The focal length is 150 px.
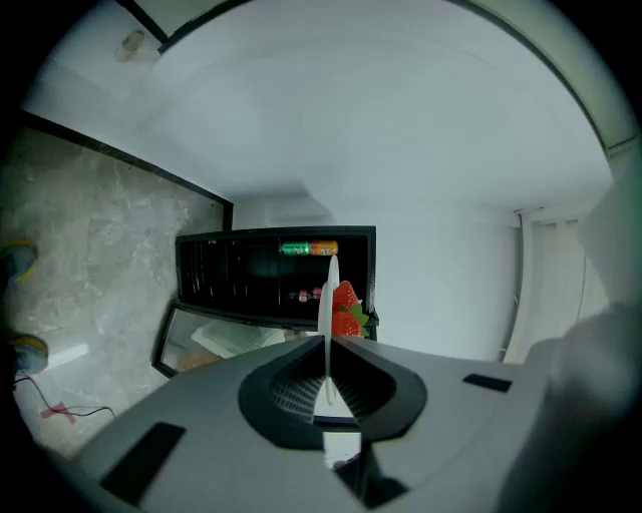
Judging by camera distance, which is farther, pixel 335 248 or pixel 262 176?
pixel 262 176

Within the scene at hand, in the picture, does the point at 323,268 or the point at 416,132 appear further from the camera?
the point at 323,268

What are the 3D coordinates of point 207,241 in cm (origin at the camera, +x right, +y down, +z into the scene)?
(-60.4, -8.0, 67.8)

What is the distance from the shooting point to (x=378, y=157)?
1.889ft

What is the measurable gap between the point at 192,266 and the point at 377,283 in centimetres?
120.9

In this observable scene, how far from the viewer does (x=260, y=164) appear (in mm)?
637

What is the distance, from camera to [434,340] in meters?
0.968

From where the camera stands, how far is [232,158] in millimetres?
561

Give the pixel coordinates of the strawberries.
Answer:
(346,303)

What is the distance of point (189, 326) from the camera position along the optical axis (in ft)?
2.330

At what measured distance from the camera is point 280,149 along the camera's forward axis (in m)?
0.542

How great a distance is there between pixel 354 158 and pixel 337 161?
80 millimetres

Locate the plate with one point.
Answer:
(328, 292)

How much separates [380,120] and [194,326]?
1.390 m

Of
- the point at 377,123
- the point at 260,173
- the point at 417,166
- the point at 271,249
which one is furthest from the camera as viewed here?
the point at 271,249

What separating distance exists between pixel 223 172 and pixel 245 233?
0.407 metres

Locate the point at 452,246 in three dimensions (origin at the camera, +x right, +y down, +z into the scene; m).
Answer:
(0.977, -0.077, 0.931)

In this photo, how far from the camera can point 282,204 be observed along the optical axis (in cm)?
105.5

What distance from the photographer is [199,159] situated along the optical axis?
51.6cm
